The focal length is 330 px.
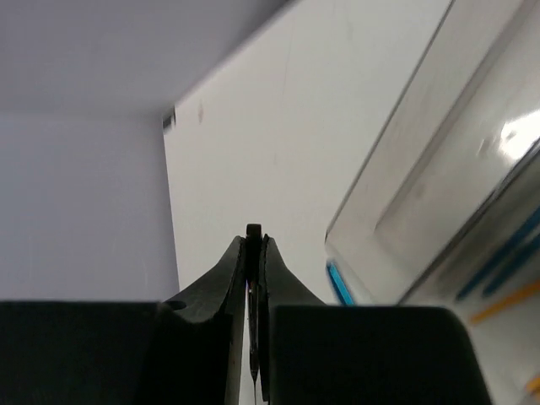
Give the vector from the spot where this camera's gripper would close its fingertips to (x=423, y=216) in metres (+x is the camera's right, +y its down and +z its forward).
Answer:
(0.127, -0.010, 0.110)

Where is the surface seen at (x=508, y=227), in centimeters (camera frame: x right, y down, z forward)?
(15.3, 1.3, 21.0)

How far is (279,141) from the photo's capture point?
416 millimetres

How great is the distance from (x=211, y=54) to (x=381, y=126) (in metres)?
0.346

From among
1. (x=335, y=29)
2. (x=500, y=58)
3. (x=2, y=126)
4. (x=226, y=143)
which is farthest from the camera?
(x=2, y=126)

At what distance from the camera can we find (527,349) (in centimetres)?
20.8

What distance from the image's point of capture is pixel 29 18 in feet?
1.236

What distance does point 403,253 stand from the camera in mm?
278

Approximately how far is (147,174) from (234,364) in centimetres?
84.5

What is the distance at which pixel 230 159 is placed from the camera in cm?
53.7

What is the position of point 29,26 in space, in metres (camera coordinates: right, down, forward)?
(-0.289, -0.217, 0.392)

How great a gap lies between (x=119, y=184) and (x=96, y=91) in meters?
0.265

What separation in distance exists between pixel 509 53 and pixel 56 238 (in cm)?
87.2

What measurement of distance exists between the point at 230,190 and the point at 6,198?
538 millimetres

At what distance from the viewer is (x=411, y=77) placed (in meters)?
0.256

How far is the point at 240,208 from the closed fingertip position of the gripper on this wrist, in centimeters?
37.9

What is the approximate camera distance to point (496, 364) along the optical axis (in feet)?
0.736

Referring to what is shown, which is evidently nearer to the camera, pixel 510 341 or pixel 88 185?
pixel 510 341

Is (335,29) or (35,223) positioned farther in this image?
(35,223)

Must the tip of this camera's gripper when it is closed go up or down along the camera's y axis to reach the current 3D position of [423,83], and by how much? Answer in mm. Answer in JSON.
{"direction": "up", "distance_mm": 110}

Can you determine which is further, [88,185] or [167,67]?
[88,185]

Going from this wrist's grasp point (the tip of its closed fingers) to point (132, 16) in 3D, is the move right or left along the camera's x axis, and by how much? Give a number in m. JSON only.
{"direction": "left", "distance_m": 0.159}

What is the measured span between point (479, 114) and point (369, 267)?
15.8 centimetres

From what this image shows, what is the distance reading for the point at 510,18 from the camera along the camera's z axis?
19.7 centimetres

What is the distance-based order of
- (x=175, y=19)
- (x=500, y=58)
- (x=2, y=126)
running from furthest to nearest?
1. (x=2, y=126)
2. (x=175, y=19)
3. (x=500, y=58)

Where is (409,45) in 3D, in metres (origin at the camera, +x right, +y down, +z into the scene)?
(0.108, -0.125, 0.254)

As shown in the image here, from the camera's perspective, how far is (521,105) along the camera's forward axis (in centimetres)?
19.7
